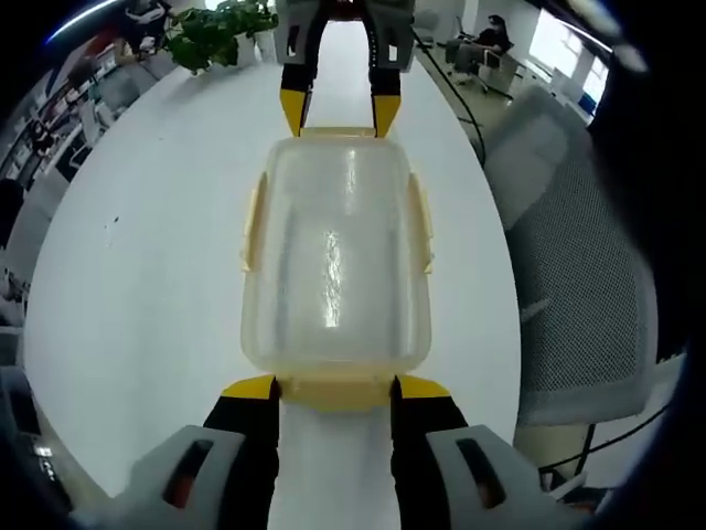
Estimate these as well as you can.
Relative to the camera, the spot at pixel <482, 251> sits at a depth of 9.1in.
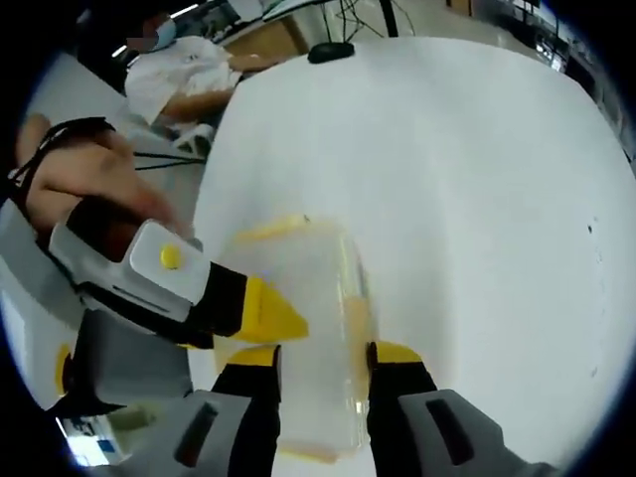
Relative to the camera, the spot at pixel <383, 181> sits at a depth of 8.1in.
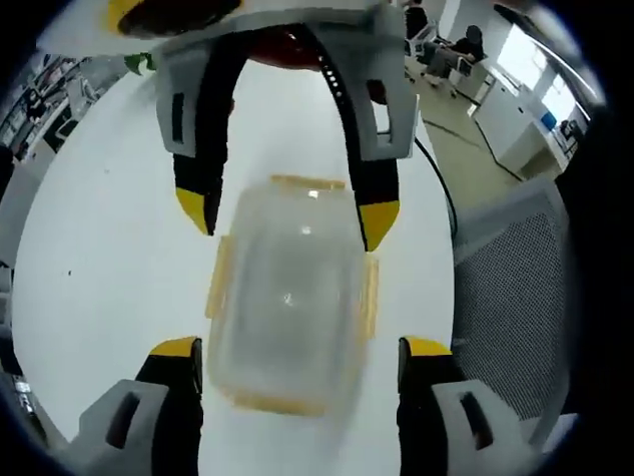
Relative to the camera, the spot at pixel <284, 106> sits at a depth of 12.2in.
